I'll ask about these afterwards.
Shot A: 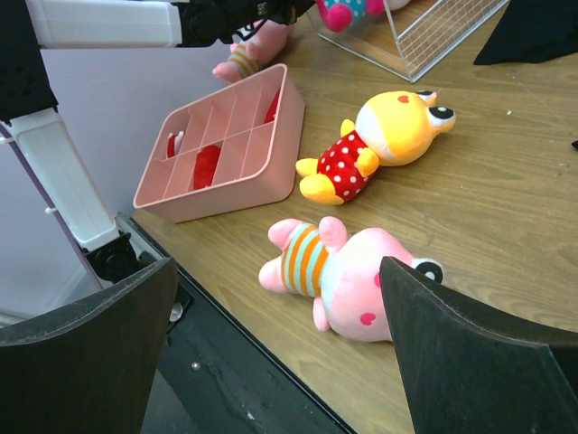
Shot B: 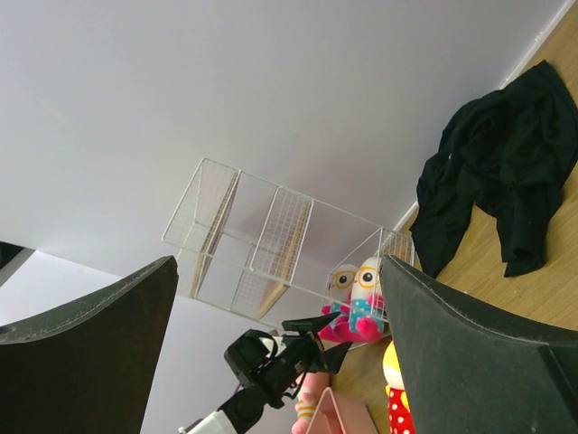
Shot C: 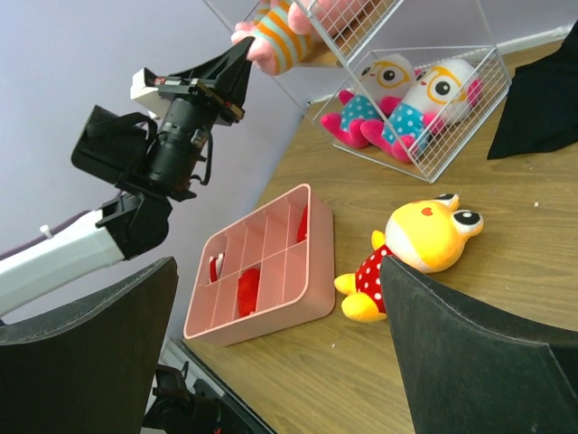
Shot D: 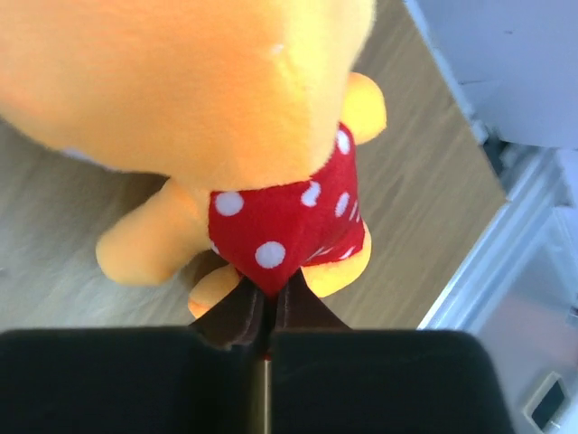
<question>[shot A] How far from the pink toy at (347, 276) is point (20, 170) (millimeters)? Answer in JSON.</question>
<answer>{"estimate_mm": 685}</answer>
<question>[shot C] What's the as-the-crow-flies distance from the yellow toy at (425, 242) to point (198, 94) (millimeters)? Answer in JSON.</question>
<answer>{"estimate_mm": 314}</answer>
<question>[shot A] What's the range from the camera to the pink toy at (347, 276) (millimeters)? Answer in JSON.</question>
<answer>{"estimate_mm": 343}</answer>
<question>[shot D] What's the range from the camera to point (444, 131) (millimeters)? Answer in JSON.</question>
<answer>{"estimate_mm": 235}</answer>
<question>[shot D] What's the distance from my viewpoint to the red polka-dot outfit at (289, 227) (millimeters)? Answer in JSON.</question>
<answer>{"estimate_mm": 99}</answer>
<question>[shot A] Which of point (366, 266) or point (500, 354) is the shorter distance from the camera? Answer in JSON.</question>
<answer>{"estimate": "point (500, 354)"}</answer>
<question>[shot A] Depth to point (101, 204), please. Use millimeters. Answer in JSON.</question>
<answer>{"estimate_mm": 500}</answer>
